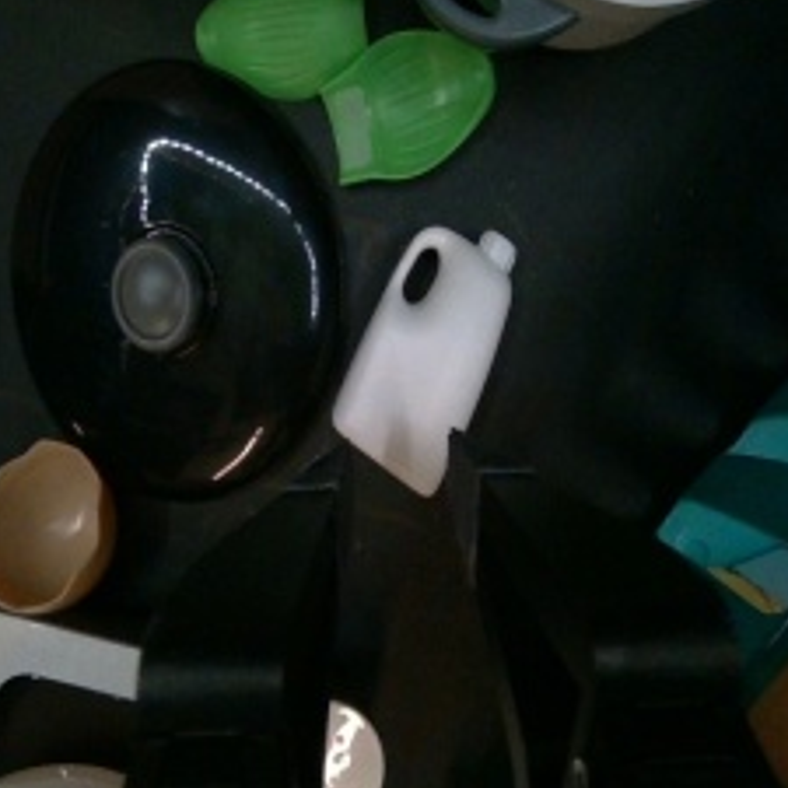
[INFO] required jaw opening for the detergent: 1.6 in
